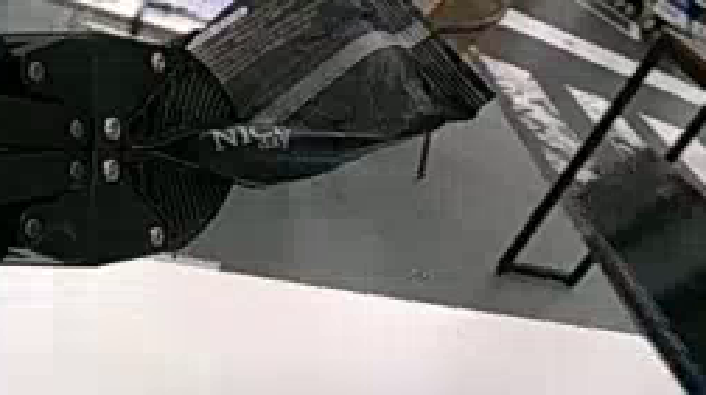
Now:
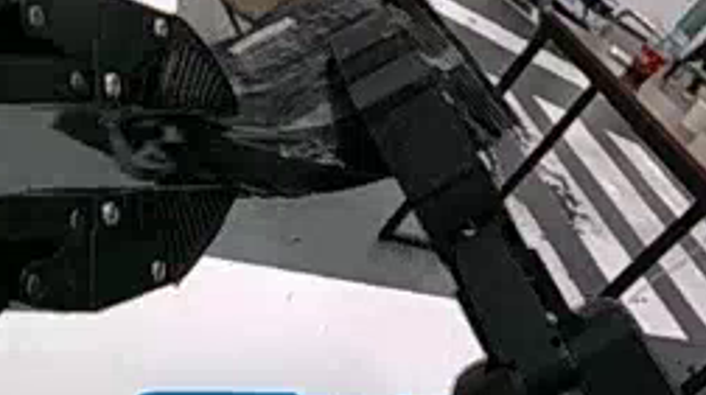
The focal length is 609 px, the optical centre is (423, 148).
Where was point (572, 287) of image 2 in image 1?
hidden
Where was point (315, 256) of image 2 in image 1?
[436, 289]
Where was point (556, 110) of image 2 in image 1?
[671, 130]
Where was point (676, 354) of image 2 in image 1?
out of view
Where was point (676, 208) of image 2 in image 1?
out of view
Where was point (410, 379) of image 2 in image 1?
out of view
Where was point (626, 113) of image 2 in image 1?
out of view
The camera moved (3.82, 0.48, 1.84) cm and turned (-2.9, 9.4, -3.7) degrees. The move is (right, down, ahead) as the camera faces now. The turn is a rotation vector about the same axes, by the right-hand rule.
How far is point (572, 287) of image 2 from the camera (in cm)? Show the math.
Same point in image 1: hidden, so can't triangulate
Depth ≈ 264.6 cm
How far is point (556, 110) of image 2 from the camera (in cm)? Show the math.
Same point in image 1: (671, 130)
Lens distortion: small
Corrected for the turn = (671, 130) rotated by (2.9, -9.4, 3.7) degrees = (563, 113)
Disparity in x = 563 - 556 = 7 px, too small to triangulate
Depth ≈ 471.9 cm
